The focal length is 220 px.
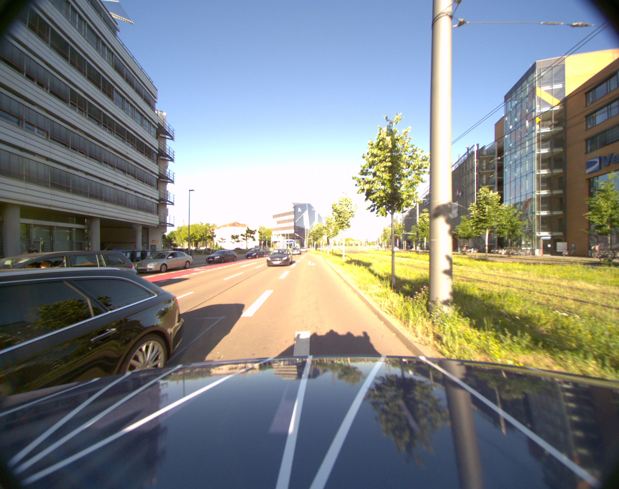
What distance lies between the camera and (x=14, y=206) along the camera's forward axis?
13353 millimetres

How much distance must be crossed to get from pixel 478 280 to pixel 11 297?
46.2ft

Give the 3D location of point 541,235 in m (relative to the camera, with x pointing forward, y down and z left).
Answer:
(32.91, -1.75, -34.99)

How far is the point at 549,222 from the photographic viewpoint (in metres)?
35.0

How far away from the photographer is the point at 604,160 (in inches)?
1053

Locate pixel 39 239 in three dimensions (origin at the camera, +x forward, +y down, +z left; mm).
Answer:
(15664, -524, 19546)

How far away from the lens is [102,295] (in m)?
2.09

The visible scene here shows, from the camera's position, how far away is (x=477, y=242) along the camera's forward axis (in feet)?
159

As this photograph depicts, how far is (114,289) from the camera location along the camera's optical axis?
88.8 inches

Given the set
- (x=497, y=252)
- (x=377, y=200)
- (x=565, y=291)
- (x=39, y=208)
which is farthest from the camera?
(x=497, y=252)

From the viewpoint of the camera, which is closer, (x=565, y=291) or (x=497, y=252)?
(x=565, y=291)

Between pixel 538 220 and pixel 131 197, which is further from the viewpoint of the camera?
pixel 538 220

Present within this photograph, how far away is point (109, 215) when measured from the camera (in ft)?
66.0

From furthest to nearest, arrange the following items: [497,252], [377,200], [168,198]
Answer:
[497,252] > [168,198] > [377,200]

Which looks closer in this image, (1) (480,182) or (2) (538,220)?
(2) (538,220)

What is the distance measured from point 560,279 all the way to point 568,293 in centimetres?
347

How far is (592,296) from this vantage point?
7342 mm

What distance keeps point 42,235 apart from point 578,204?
58.7 meters

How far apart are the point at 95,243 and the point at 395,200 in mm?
25006

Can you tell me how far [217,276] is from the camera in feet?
42.2

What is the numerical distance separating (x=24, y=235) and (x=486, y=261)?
35424 mm

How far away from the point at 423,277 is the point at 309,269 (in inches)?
294

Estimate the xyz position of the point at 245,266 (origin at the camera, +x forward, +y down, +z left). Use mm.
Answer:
(18964, 1729, 5726)
